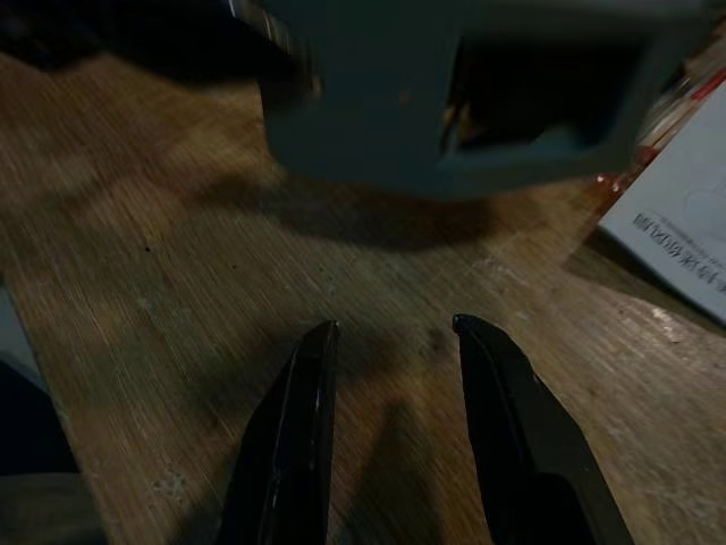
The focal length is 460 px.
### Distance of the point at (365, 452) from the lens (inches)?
The point at (365, 452) has a depth from the camera of 5.0 in.

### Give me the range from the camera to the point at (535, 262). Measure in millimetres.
In this image, the depth of the point at (535, 262) is roughly 160 mm.

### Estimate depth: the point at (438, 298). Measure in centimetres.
The point at (438, 298) is at a depth of 15.4 cm.

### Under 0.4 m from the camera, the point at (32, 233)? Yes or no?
Yes

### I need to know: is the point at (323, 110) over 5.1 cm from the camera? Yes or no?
Yes

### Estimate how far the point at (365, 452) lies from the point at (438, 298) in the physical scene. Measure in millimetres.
Measured in 3D, the distance from the point at (438, 298) to the point at (365, 452) is 55 mm.

